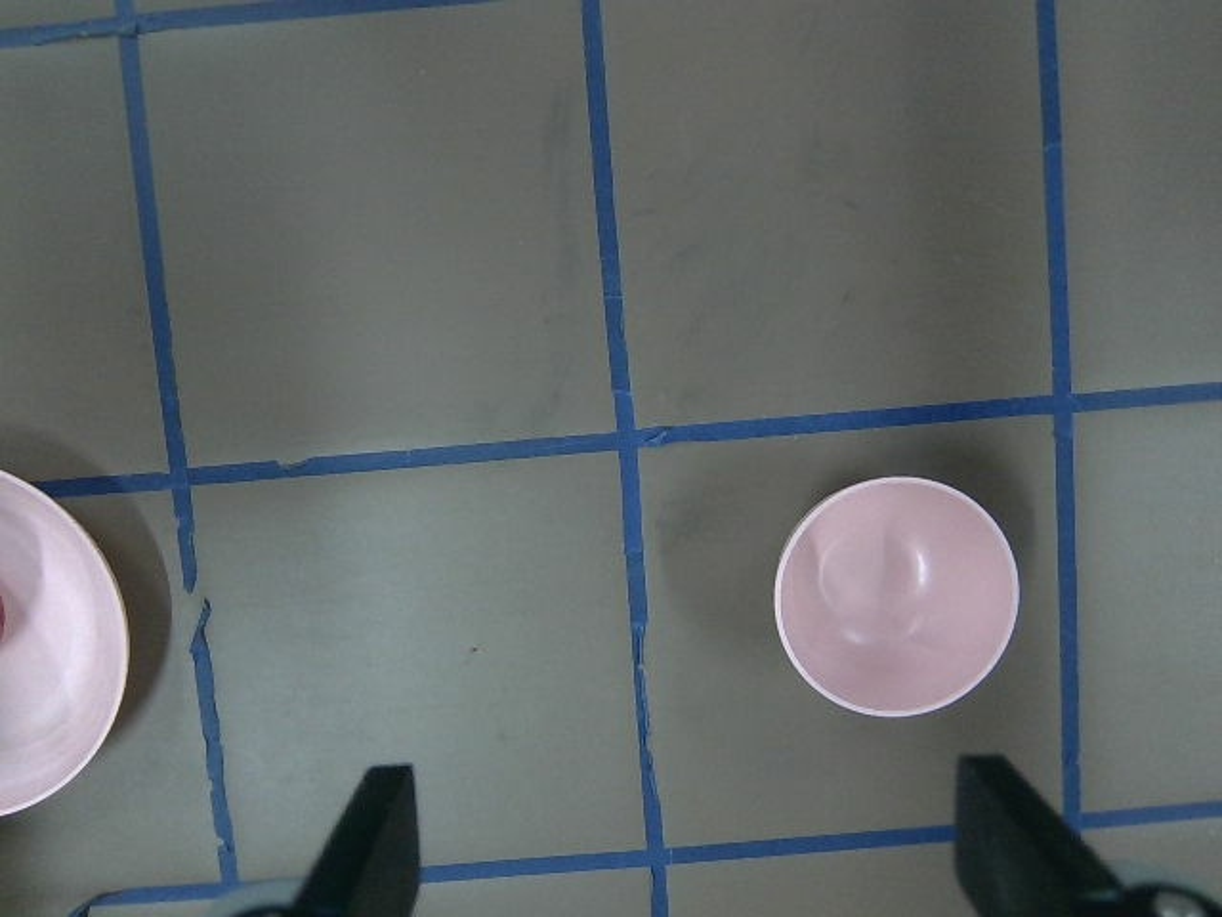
Q: Starting from the middle of the photo, should the arm slide right or left to avoid the wide pale pink plate @ (65, 625)?
A: right
Q: The small pink bowl @ (898, 574) lands on which side, right or left, if the image is flipped top-to-bottom?
A: right
Q: If this photo were rotated 90 degrees clockwise, would the wide pale pink plate @ (65, 625) end up nearer the bottom or top?
A: top
Q: In a selfie-style mirrored version of this photo, is the small pink bowl @ (898, 574) on the left side?
A: yes
